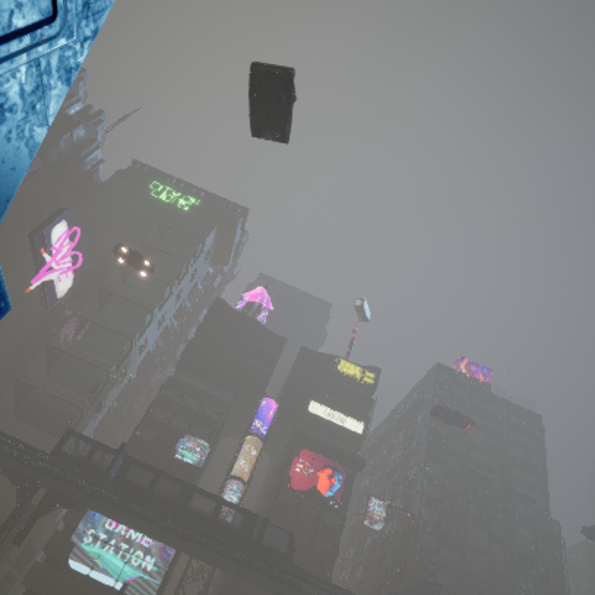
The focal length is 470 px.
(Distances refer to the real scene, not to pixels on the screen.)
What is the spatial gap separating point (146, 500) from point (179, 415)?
59.0ft

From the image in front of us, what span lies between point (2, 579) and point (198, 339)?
3390 cm

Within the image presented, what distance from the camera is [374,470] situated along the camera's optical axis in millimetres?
76941

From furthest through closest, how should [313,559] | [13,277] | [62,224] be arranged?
[13,277] → [62,224] → [313,559]

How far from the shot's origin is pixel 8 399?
54.2m

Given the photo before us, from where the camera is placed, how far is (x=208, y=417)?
53.9 metres

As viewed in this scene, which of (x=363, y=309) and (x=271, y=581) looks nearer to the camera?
(x=271, y=581)

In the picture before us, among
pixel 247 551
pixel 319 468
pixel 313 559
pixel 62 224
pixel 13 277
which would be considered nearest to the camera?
pixel 247 551

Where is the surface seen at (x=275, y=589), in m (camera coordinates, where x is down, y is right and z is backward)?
(25.42, -1.97, -39.30)

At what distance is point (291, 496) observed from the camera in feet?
175

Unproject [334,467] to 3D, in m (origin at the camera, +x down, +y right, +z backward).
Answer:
(20.01, 4.15, -54.11)

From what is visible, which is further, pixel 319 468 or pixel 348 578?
pixel 348 578

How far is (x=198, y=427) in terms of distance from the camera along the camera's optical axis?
182 ft

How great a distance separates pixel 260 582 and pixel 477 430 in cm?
4000

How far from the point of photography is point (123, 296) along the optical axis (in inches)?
2717

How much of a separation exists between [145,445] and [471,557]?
39.2 m

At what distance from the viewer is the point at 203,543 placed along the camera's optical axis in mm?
37532

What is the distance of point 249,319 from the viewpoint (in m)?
67.1

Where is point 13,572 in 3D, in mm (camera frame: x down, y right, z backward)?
(29680, -30560, -47507)

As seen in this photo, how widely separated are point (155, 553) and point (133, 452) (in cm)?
1145

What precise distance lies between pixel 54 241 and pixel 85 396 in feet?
65.7

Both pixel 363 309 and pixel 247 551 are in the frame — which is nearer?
pixel 247 551

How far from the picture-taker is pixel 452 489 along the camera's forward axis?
5945cm
